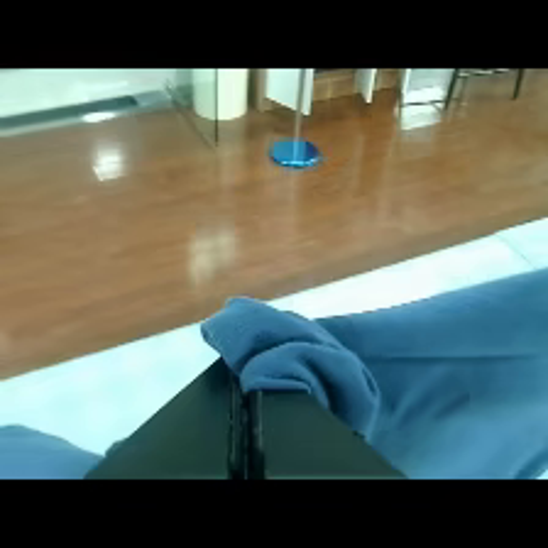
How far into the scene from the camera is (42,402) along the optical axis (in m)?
0.833

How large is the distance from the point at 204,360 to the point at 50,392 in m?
0.227

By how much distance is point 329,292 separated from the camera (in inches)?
39.26

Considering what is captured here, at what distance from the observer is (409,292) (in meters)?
1.004

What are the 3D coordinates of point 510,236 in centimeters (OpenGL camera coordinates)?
(48.7, 9.1, -112.3)

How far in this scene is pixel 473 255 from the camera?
3.538 ft

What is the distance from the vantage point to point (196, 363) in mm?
893

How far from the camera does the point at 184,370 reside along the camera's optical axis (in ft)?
2.896

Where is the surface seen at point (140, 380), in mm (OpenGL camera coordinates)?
(-169, -143, -866)

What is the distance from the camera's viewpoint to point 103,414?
822 millimetres

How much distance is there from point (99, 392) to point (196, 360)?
150 millimetres

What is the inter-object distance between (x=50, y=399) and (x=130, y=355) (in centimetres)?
13.2

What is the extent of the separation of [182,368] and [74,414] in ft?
0.545

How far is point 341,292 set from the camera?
3.279ft

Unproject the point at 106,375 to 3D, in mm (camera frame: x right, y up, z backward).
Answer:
(-221, -136, -870)

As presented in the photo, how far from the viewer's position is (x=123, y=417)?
2.691 ft
